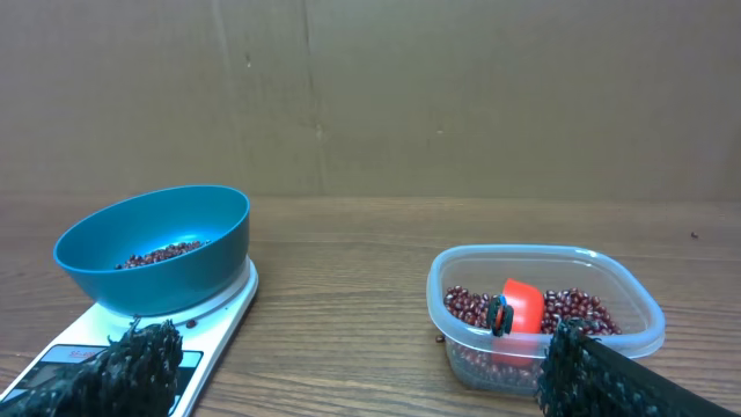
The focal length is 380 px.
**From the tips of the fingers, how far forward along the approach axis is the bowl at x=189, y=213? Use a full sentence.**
Along the tool axis, the bowl at x=189, y=213 sits beyond the tool tip by 317 mm.

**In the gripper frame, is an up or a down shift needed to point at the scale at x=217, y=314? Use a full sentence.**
For pointing at the scale at x=217, y=314, the required vertical shift in the gripper's frame is down.

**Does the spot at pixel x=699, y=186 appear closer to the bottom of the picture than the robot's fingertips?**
No.

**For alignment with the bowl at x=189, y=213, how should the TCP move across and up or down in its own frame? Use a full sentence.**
The sideways and vertical offset from the gripper's axis to the bowl at x=189, y=213 is 208 mm left and 116 mm down.

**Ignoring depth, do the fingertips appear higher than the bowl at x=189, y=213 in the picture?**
No.

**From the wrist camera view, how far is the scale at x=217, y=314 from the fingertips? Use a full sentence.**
The distance from the fingertips to the scale is 301 mm.

